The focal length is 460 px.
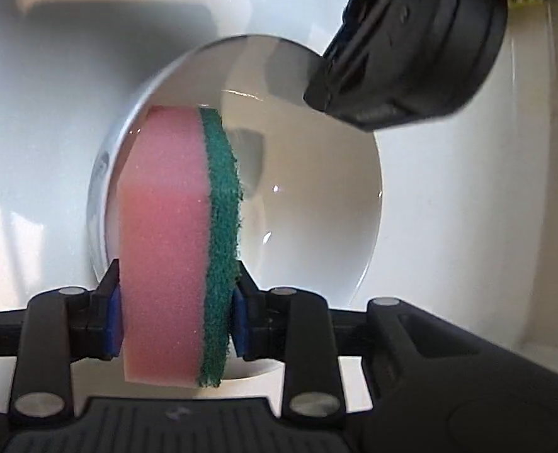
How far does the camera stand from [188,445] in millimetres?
53

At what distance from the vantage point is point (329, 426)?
6.2cm

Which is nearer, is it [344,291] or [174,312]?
[174,312]

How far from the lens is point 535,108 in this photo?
49.6 centimetres

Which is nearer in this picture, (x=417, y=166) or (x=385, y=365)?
(x=385, y=365)

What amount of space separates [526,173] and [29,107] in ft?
1.720

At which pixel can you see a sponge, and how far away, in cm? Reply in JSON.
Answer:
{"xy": [172, 249], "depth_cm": 11.2}

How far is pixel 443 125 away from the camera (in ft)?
1.400

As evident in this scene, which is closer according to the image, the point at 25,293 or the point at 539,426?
the point at 539,426

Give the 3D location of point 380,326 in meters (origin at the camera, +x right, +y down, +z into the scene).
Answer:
(0.020, 0.019, 0.089)

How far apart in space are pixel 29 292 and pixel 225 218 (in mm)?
172

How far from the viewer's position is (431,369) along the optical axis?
70 mm

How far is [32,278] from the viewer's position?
228 mm

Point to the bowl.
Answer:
(307, 213)

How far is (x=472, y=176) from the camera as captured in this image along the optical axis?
47.0 centimetres

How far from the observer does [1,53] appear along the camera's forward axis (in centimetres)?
19.6

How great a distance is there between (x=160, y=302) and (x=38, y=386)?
0.056 meters

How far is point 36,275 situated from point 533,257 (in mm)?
514

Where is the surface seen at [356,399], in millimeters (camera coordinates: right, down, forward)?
(76, 158, 406)
